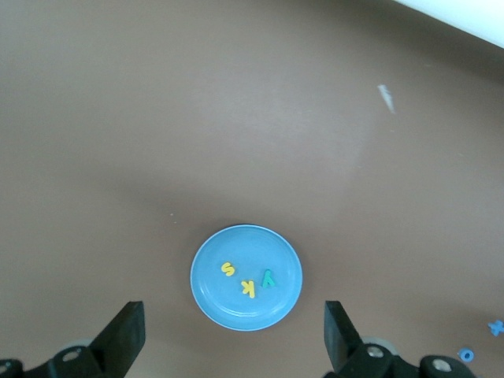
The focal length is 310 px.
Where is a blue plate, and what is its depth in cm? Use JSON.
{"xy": [236, 311], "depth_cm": 56.5}
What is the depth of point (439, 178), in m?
0.548
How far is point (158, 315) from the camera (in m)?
0.572
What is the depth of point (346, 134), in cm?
53.5
